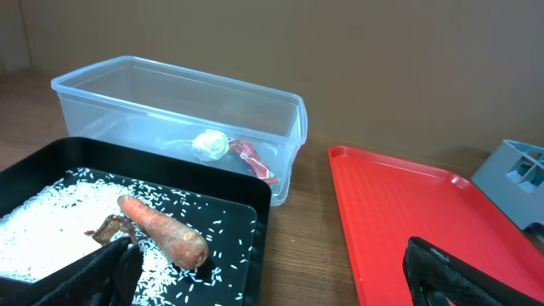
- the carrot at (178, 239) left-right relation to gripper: left
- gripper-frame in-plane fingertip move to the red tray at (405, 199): right: 8.8 inches, down: 7.8 inches
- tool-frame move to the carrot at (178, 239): left: 3.4 inches, down: 4.3 inches, forward: 4.8 inches
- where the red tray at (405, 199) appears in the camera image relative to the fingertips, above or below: above
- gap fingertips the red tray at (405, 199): 17.0 inches
